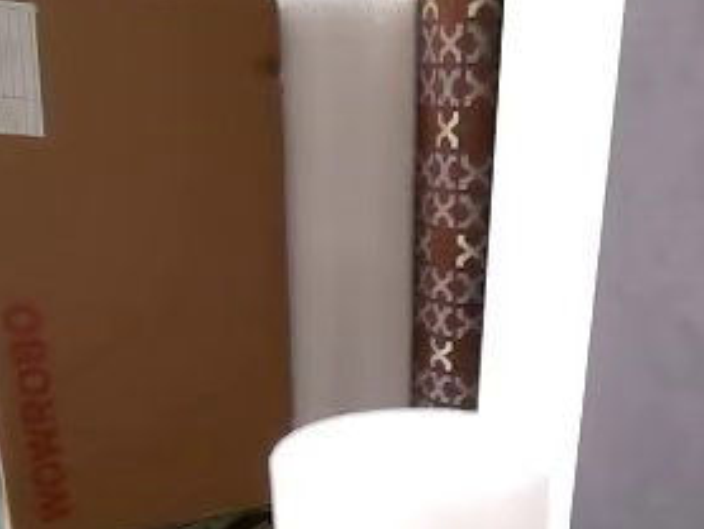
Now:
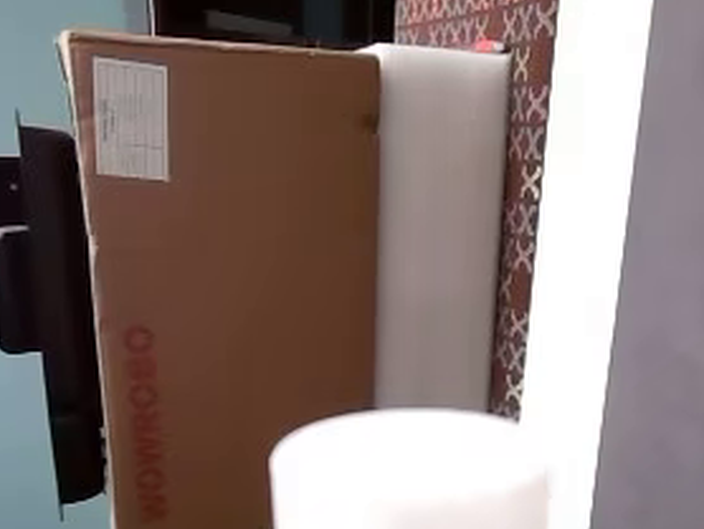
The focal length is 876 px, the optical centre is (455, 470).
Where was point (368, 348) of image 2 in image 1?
[281, 317]
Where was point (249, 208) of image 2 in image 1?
[140, 166]
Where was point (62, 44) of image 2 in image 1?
out of view
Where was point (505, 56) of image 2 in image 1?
out of view
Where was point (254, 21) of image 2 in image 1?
out of view
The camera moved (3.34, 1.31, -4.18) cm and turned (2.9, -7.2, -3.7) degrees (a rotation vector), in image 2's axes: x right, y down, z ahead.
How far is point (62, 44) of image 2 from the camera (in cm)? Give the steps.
Same point in image 1: out of view, so can't triangulate
Depth by eye: about 58.7 cm
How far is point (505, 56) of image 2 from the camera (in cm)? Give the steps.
Same point in image 1: out of view, so can't triangulate
Depth by eye: about 72.7 cm
